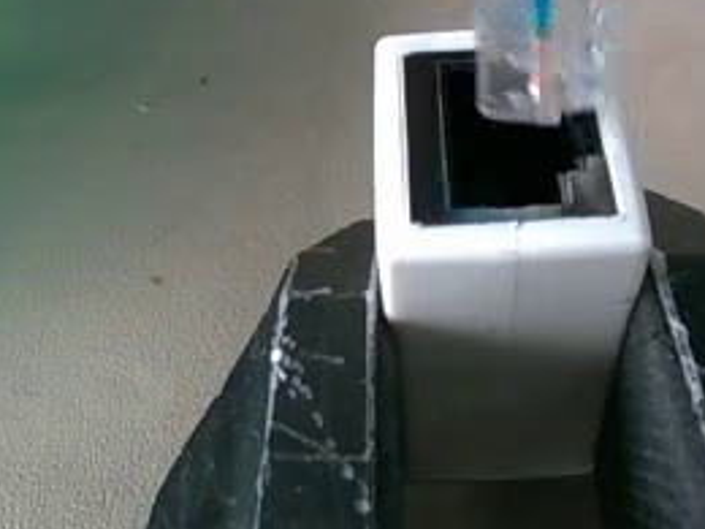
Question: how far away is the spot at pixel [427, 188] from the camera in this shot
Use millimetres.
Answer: Its depth is about 72 mm.

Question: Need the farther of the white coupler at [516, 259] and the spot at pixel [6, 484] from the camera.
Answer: The spot at pixel [6, 484], by depth.

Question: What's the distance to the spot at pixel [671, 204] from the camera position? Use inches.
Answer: About 3.4 in from the camera.

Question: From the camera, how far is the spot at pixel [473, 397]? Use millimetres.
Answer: The spot at pixel [473, 397] sits about 81 mm away.

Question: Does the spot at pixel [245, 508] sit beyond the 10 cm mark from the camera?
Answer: no

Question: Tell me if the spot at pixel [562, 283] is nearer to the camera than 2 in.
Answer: no

